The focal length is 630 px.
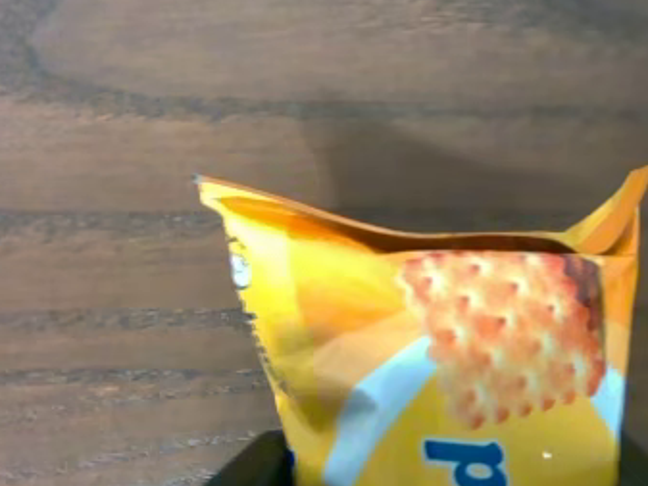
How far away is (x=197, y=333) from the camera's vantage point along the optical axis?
4.46 inches

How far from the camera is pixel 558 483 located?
67mm

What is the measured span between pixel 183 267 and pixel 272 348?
0.05m

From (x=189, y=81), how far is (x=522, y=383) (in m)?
0.09

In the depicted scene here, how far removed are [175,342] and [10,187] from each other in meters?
0.05

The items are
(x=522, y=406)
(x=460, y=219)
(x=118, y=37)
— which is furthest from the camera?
(x=118, y=37)

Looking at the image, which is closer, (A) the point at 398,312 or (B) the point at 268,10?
(A) the point at 398,312

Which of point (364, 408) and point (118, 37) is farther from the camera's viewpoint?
point (118, 37)

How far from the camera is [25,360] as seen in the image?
120mm

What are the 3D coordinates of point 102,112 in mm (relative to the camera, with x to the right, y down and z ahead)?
(-41, -25, 128)

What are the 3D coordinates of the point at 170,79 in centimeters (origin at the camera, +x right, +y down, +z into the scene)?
(-2.9, -3.1, 12.7)

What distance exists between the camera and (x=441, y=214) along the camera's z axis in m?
0.11

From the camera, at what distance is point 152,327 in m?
0.12

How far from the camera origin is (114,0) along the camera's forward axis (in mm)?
134

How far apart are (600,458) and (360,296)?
3.3 cm

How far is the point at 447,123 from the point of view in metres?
0.11

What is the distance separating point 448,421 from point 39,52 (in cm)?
11.2

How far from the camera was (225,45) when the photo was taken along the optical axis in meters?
0.13

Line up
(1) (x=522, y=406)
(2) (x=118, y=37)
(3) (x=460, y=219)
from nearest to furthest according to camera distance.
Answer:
(1) (x=522, y=406)
(3) (x=460, y=219)
(2) (x=118, y=37)

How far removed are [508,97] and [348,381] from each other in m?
0.07

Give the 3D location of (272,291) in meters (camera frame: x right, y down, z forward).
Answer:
(-0.006, 0.006, 0.074)

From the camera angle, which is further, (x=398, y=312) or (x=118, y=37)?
(x=118, y=37)

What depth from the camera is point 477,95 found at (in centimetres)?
11.2
